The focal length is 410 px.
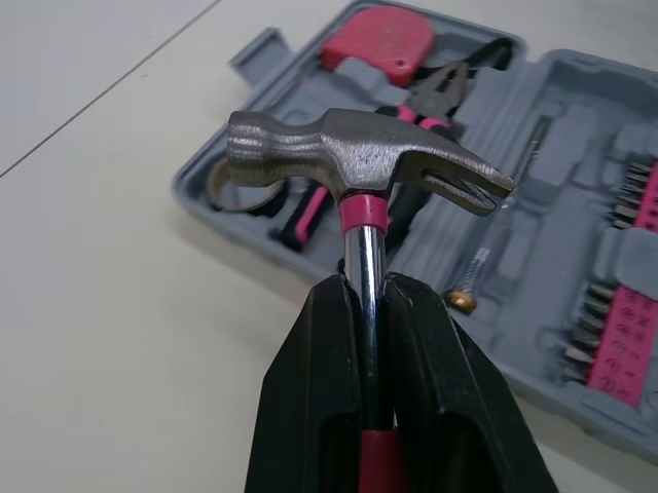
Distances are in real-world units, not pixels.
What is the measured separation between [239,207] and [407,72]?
128 millimetres

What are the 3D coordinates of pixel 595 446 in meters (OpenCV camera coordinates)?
(0.095, 0.072, 0.144)

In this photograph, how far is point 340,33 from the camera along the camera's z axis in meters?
0.251

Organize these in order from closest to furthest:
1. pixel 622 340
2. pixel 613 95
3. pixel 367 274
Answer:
pixel 367 274 < pixel 622 340 < pixel 613 95

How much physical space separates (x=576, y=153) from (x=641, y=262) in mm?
62

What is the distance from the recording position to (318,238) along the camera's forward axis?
18.3cm

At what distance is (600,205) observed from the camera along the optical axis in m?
0.189

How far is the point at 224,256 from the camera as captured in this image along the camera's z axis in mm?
190

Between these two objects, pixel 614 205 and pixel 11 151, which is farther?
pixel 11 151

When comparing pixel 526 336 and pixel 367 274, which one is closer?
pixel 367 274

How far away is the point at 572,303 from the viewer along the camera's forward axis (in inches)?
6.60

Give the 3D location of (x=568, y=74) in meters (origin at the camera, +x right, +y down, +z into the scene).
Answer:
(0.135, -0.098, 0.229)

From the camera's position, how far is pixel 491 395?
61mm

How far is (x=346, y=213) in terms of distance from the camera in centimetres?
10.3

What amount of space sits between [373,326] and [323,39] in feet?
0.720

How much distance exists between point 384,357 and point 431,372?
0.073 ft

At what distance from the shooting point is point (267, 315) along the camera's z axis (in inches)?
6.88

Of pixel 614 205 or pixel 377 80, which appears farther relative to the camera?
pixel 377 80

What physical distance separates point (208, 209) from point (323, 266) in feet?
0.199

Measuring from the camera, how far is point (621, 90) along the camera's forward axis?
22.1 centimetres

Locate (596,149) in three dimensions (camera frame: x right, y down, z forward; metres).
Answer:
(0.135, -0.049, 0.204)

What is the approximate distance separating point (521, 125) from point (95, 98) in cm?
25.7

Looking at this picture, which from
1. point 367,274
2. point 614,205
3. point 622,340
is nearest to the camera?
point 367,274
